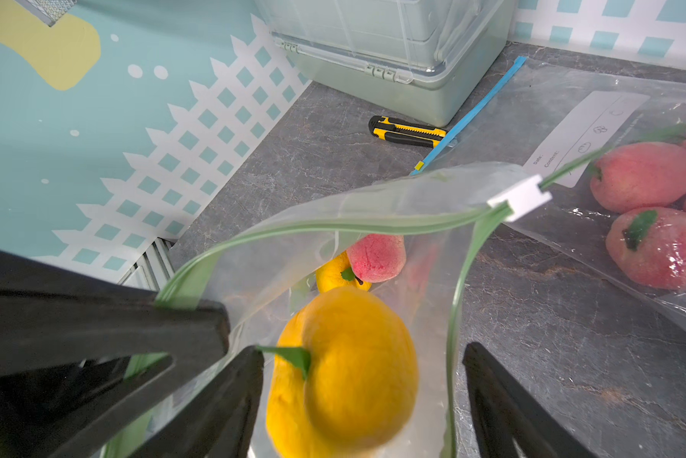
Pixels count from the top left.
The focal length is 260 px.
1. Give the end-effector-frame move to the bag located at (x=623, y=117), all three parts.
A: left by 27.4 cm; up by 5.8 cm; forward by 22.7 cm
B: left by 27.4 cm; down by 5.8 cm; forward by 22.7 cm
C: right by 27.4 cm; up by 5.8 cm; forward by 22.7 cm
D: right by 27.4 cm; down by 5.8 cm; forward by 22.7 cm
C
